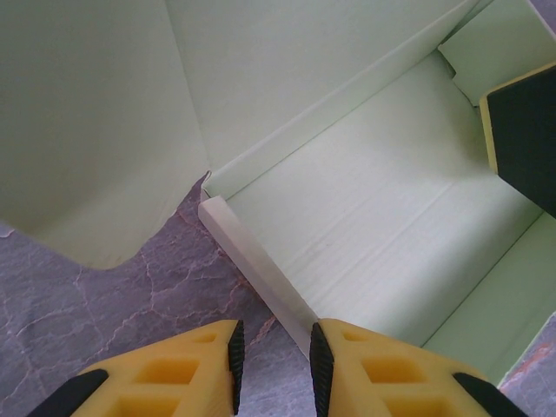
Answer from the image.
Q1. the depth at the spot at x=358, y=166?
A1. about 0.151 meters

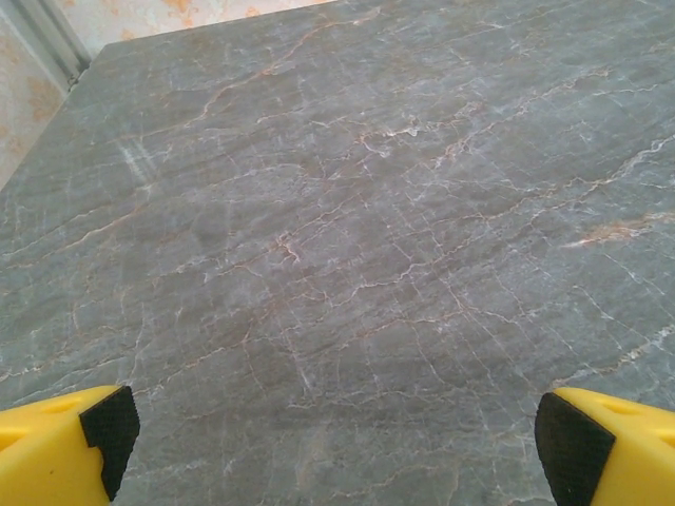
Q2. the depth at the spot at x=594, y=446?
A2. about 0.075 meters

